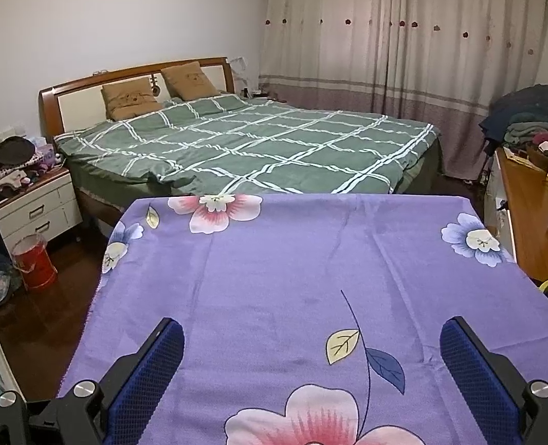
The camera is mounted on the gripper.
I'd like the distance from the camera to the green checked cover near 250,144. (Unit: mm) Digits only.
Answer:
1540
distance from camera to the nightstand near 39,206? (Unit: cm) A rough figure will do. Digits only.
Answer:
149
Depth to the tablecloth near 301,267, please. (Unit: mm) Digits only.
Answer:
408
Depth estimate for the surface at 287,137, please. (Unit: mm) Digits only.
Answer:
1643
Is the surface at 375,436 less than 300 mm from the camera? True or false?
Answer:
True
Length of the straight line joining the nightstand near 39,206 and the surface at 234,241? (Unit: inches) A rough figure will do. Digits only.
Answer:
67
